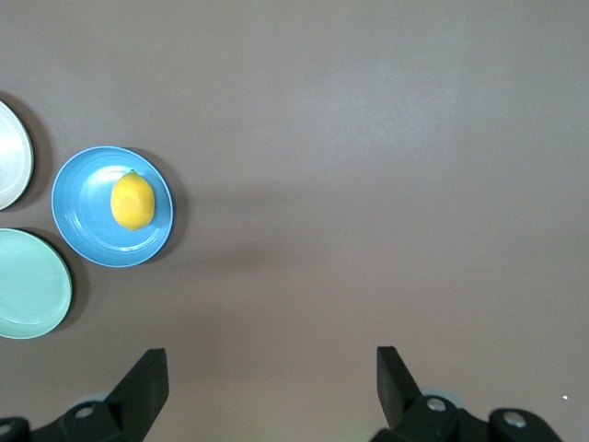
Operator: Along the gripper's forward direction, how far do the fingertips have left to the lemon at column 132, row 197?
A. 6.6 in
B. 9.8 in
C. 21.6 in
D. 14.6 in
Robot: D. 14.6 in
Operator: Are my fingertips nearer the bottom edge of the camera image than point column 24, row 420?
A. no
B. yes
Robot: A. no
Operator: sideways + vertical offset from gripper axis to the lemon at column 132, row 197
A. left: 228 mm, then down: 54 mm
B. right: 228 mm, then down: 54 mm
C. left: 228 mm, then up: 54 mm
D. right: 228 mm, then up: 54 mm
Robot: C. left: 228 mm, then up: 54 mm
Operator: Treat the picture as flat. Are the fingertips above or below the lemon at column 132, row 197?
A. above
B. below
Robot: B. below
